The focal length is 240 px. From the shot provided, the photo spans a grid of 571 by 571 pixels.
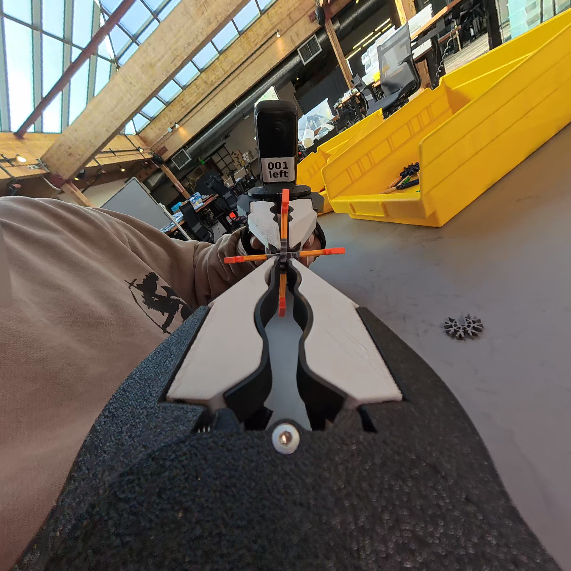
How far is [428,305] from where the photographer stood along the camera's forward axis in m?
0.208

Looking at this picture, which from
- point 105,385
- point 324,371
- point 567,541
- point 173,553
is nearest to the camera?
point 173,553

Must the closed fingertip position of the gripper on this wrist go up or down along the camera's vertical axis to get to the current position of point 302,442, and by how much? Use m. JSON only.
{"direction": "down", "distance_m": 0.048}

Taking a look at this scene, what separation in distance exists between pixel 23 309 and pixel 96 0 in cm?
670.9

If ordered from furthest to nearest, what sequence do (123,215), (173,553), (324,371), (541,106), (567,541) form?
(123,215)
(541,106)
(567,541)
(324,371)
(173,553)

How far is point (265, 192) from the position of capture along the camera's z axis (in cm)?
26.0

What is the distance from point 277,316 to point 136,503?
0.290m

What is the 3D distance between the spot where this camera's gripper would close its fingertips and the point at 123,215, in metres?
0.386

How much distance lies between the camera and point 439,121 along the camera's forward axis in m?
0.438

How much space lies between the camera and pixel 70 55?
439.8 centimetres

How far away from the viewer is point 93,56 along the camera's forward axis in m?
4.772

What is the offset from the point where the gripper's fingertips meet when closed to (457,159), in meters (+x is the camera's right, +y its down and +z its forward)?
(0.177, -0.115, 0.093)

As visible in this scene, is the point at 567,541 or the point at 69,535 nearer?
the point at 69,535

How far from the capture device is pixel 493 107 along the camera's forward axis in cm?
23.7

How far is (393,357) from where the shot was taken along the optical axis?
0.075m

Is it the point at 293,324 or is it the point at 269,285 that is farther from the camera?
the point at 293,324

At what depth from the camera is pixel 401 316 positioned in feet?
0.706

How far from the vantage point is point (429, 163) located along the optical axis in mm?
235

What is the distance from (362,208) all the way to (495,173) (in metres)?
0.149

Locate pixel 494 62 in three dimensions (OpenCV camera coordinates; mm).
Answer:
(310, -331, 356)

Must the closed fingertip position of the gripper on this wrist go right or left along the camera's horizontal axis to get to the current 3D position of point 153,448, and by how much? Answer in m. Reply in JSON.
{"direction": "left", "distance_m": 0.030}

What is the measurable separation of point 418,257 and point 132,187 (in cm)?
330.3

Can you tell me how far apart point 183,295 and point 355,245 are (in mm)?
312

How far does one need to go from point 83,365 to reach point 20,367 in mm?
39

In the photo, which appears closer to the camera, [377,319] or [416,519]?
[416,519]

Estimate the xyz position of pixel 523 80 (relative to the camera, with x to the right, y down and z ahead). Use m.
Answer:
(0.236, -0.202, 0.237)

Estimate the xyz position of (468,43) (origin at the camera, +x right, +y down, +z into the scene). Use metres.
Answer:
(3.163, -4.187, 4.146)
